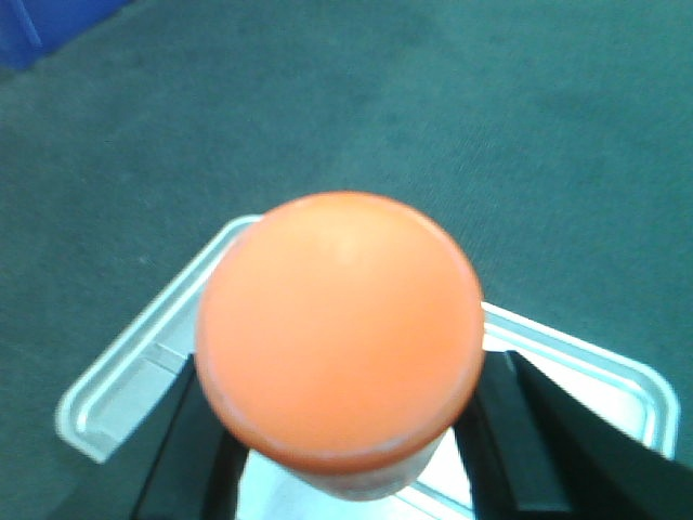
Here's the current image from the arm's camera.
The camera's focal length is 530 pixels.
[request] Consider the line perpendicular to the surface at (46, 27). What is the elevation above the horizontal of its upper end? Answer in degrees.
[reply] 4
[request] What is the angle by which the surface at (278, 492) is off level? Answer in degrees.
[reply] 1
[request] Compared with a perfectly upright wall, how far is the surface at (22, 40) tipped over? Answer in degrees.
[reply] 4
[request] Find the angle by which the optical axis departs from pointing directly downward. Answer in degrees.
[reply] 39
